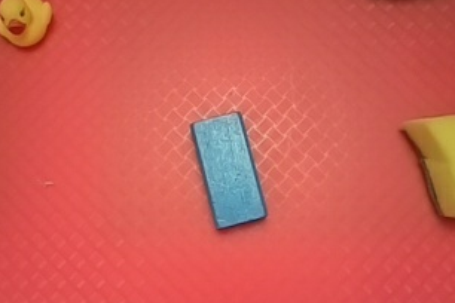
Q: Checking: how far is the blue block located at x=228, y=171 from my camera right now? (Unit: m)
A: That's 0.282 m.
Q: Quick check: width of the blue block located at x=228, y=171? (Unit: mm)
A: Maybe 30 mm.
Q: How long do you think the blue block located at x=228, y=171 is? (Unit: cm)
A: Somewhere around 6.3 cm.
